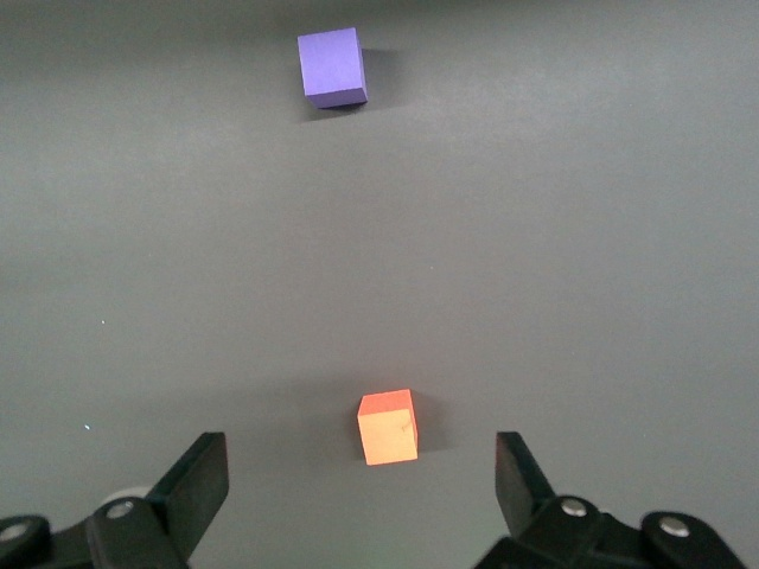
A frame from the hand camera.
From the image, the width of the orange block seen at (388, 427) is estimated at 7 centimetres.
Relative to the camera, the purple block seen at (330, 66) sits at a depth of 47 centimetres.
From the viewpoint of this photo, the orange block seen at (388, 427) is 53 centimetres away.
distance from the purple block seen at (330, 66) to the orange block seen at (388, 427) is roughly 40 centimetres
